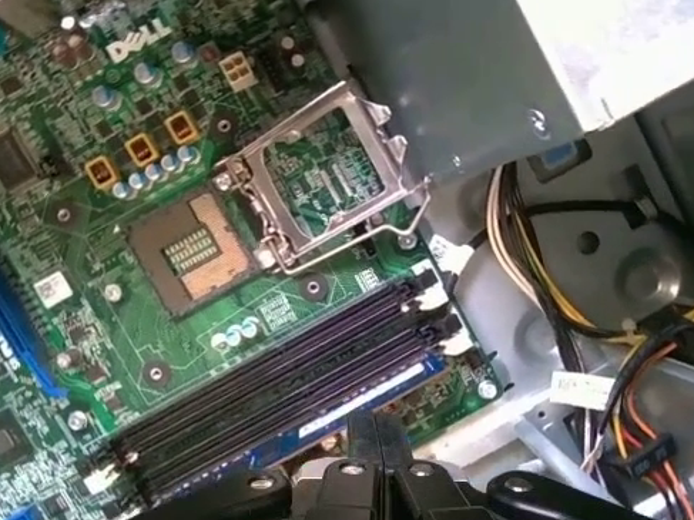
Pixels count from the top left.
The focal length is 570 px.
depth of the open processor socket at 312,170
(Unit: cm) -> 23.1 centimeters or so.
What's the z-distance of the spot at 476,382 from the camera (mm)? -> The depth is 239 millimeters.
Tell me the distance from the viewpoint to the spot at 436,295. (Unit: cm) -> Estimated at 21.9 centimeters.
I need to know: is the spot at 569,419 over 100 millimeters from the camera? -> Yes
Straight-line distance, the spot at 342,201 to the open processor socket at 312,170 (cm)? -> It's about 1.8 centimeters.
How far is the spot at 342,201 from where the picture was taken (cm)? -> The camera is 23.2 centimeters from the spot at 342,201.
